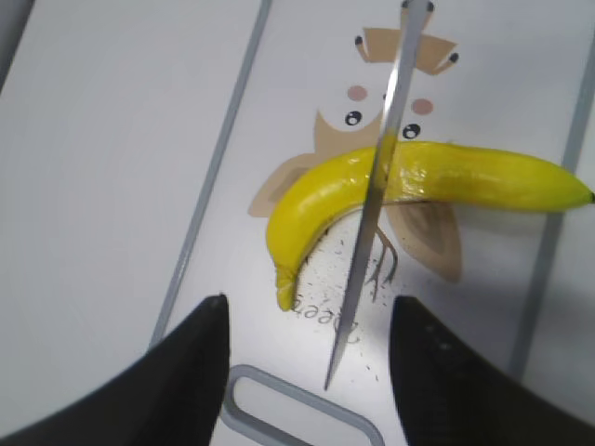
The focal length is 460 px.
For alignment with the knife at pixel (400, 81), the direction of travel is right.
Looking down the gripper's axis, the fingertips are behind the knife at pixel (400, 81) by 19.7 centimetres.
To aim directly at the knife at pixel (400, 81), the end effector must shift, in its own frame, up.
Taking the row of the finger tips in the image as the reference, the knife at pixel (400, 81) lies above it.
